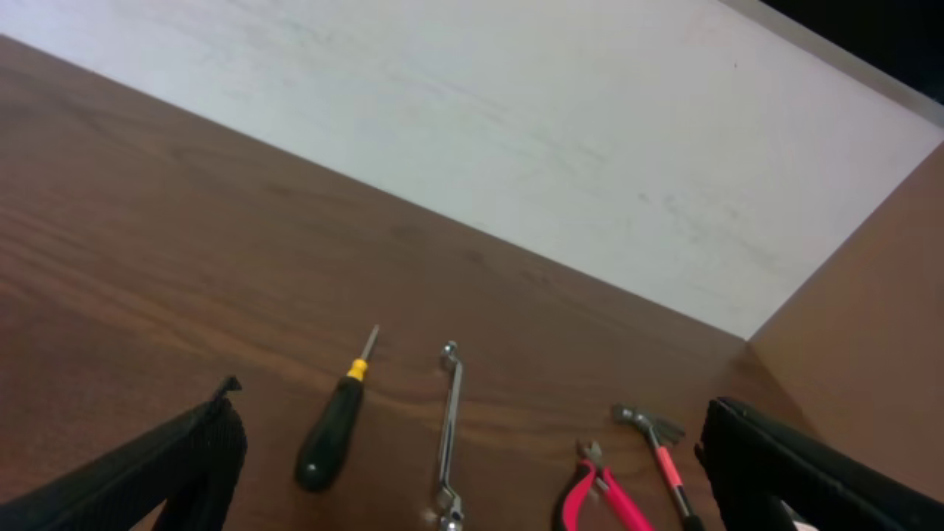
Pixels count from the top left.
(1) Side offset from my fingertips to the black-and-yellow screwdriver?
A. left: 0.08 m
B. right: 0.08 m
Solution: A
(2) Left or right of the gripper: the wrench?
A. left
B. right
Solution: A
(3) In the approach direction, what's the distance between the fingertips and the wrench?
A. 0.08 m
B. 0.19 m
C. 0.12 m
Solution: C
